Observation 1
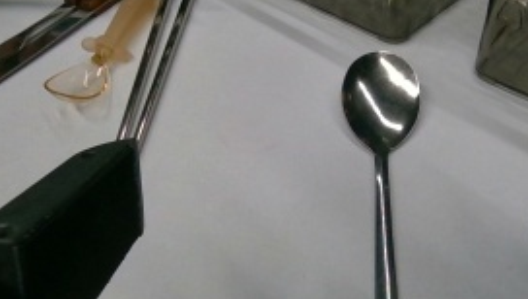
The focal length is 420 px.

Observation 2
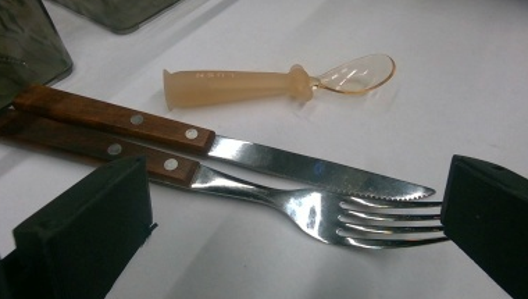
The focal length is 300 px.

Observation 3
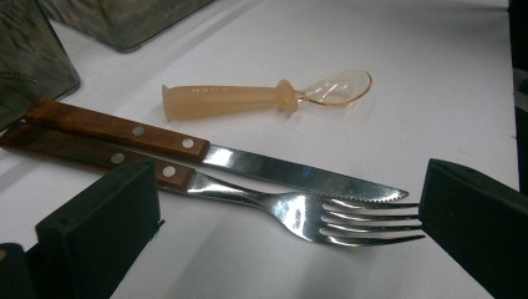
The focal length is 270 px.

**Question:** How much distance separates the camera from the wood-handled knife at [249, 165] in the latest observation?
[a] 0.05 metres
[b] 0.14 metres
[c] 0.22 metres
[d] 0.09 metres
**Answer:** [b]

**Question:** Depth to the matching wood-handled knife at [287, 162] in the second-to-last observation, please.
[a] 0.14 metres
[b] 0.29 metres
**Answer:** [a]

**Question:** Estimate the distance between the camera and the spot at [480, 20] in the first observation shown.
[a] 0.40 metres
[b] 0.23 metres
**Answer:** [b]

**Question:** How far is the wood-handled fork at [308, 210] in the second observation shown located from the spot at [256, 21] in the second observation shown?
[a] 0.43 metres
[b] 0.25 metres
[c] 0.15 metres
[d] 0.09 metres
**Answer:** [c]

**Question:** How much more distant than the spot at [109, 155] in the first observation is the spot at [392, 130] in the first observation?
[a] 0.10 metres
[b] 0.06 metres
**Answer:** [a]

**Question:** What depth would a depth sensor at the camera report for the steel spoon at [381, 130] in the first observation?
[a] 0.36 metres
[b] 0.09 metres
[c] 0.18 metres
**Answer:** [c]

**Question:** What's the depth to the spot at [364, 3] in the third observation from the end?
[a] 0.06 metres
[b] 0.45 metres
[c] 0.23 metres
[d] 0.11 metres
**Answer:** [c]

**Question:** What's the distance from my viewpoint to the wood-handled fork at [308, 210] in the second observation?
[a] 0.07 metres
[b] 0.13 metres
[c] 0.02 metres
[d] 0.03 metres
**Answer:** [b]

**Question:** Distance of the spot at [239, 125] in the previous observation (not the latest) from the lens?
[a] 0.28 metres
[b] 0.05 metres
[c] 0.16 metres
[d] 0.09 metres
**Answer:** [c]

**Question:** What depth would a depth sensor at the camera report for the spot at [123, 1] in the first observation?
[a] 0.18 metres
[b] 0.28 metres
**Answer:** [b]

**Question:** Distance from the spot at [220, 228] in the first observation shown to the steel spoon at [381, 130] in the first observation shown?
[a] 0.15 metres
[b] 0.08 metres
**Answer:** [b]

